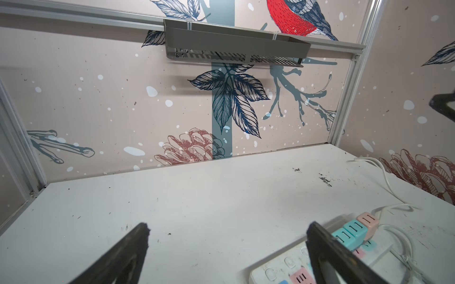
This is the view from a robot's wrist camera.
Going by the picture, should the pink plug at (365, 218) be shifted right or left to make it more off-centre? right
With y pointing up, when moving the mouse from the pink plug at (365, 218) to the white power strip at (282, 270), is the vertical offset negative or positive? negative
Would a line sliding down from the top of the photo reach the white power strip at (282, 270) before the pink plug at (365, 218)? no
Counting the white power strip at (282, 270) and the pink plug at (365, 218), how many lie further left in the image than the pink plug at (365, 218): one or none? one
